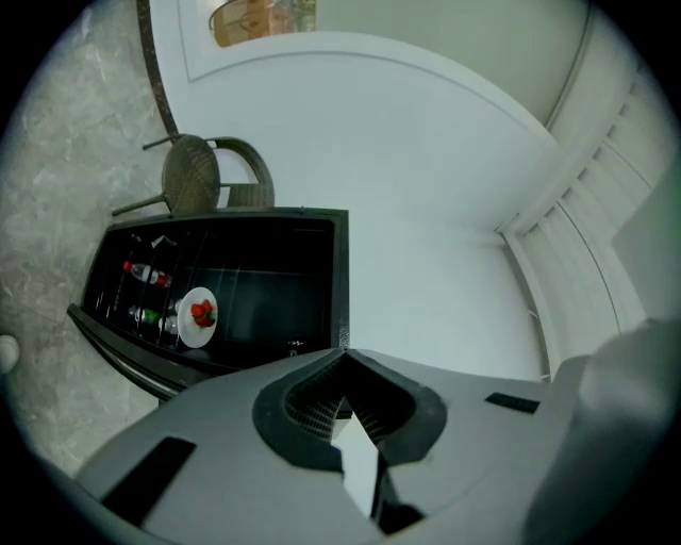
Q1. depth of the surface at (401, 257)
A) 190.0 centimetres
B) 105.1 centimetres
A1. B

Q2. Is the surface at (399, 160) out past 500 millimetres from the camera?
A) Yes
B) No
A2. A

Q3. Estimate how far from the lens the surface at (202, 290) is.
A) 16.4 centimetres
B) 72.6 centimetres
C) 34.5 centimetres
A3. C

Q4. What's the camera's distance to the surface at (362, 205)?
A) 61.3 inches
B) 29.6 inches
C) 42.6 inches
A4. C

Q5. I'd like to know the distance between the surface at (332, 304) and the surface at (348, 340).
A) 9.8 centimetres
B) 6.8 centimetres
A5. B

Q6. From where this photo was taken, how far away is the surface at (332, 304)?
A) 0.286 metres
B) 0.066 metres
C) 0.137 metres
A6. A

